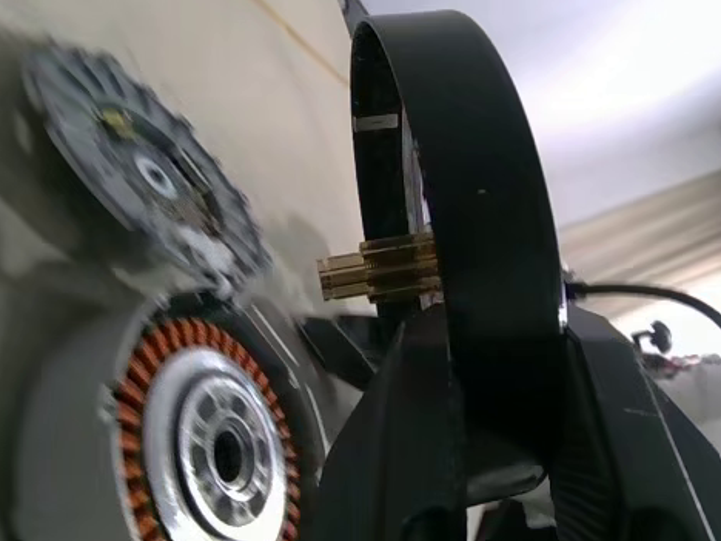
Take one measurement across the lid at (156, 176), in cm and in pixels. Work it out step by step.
Physical span ≈ 8.1 cm
Edge pixels: (42, 46), (246, 279)
Span in the image = sqrt((246 - 42)^2 + (279 - 46)^2) = 310 px
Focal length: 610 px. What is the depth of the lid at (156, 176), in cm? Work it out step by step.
Depth = focal length * physical span / span in the image = 610 * 8.1 / 310 = 15.9 cm
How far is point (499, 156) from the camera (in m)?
0.077
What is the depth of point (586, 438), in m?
0.065
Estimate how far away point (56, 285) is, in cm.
13.3
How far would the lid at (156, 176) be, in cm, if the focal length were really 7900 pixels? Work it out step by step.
Depth = focal length * physical span / span in the image = 7900 * 8.1 / 310 = 206.4 cm
